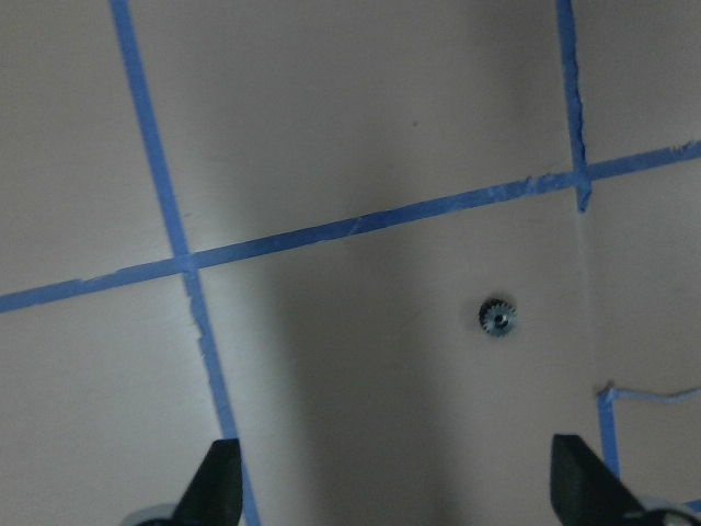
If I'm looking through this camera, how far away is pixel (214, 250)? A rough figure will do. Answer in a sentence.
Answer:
Its depth is about 32cm.
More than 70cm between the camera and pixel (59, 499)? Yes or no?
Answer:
no
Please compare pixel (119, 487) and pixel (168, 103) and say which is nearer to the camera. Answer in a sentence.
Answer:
Pixel (168, 103) is nearer.
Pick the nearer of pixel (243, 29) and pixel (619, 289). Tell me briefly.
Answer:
Pixel (243, 29), it seems.
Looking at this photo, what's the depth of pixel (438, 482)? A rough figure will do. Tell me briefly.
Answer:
Approximately 37cm.
